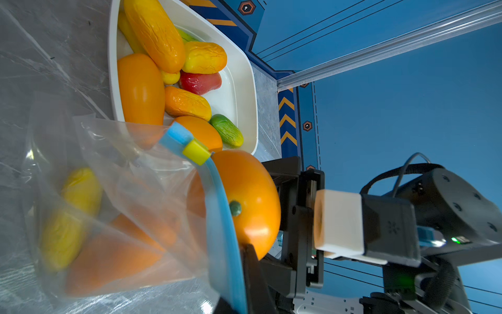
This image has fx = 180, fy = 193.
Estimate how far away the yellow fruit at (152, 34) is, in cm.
27.0
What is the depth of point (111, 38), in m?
0.233
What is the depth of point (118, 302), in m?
0.284
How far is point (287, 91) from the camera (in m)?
0.900
